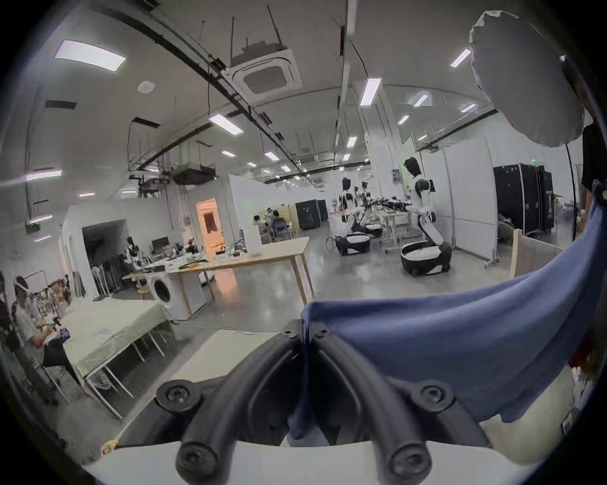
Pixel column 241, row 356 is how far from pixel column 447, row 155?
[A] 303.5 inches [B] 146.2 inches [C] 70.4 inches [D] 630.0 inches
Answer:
B
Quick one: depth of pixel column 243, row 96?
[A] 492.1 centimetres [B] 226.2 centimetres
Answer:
B
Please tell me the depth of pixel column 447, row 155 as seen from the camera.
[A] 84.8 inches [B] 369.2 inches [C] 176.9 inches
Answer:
A
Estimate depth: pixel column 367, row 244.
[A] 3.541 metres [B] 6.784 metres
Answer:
A
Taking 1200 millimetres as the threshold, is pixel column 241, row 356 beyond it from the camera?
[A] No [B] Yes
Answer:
A
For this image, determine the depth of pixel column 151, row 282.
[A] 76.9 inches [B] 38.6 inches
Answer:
A
